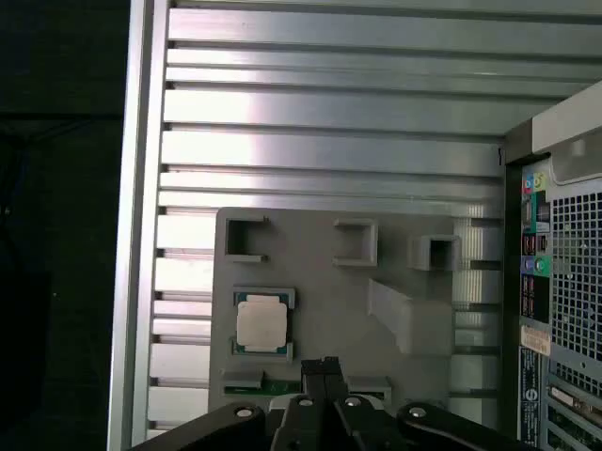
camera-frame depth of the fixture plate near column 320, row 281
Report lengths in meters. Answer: About 0.340 m.
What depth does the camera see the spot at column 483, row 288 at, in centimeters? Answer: About 34.7 cm.
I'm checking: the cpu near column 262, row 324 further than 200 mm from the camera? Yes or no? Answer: Yes.
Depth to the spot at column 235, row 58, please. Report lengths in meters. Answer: About 0.355 m.
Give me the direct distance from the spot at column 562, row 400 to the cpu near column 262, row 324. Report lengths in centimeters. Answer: About 24.6 cm.
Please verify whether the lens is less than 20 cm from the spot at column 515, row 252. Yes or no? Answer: No.
